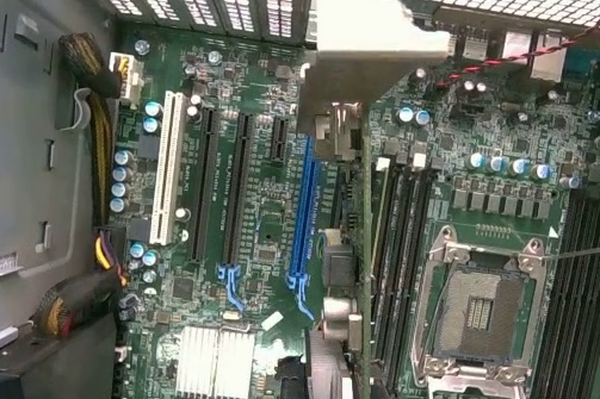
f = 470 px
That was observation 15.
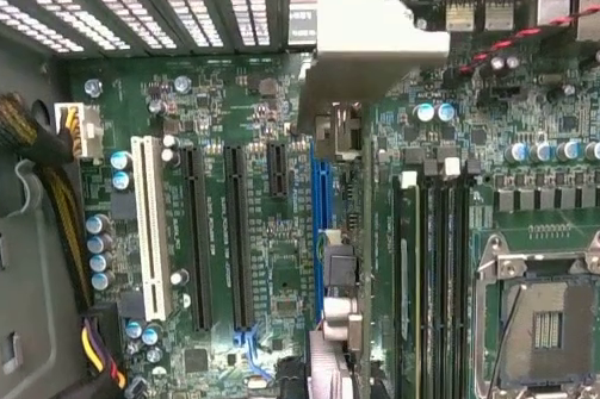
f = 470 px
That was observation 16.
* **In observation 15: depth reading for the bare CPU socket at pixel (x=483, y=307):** 29 cm.
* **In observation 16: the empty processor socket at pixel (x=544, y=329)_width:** 5 cm.
